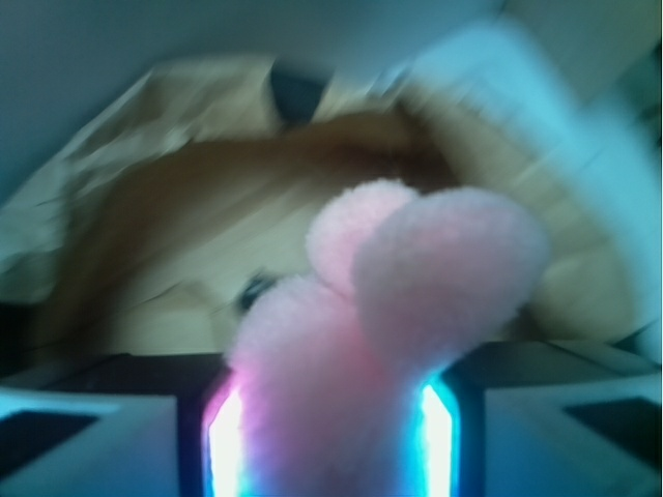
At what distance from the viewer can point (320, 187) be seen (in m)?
0.181

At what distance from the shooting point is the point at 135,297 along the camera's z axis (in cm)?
17.6

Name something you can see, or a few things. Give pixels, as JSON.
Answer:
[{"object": "small pale pink plush bunny", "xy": [399, 300]}]
